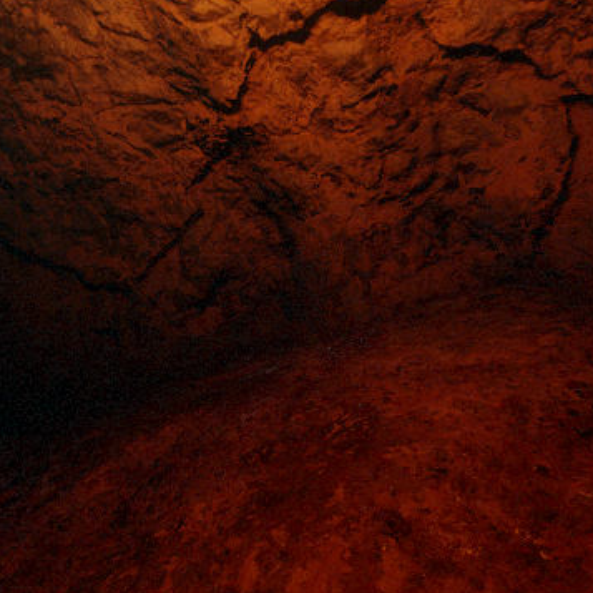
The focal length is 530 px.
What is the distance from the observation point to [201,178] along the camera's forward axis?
454 centimetres

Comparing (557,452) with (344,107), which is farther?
(344,107)

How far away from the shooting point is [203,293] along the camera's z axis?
4506 mm

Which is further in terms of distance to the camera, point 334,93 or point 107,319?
point 107,319

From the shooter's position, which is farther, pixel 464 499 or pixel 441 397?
pixel 441 397

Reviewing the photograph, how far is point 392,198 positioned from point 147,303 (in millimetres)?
2224

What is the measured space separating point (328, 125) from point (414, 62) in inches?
28.4

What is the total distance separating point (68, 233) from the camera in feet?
15.4

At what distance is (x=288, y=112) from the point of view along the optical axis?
3992mm

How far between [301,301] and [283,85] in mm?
1713

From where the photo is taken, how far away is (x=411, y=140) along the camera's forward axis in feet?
13.2

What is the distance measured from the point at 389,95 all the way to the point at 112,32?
7.42 feet

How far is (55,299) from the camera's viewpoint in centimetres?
460

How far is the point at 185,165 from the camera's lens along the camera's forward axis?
4.52 meters

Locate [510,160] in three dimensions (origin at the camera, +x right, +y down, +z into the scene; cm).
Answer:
(144, -95, 383)

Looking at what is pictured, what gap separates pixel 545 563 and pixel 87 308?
12.9 feet

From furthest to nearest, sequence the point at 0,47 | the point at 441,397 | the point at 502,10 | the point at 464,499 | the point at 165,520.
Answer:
the point at 0,47, the point at 502,10, the point at 441,397, the point at 165,520, the point at 464,499

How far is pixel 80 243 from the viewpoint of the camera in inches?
185

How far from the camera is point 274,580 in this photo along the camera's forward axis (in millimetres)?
1844

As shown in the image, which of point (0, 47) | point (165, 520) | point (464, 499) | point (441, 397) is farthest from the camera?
point (0, 47)

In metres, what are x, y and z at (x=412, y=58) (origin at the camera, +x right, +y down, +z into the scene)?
(0.80, -1.68, 3.79)

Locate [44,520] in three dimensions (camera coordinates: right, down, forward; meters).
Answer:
(-1.25, 1.10, 2.55)

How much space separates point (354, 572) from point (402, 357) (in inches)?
59.3
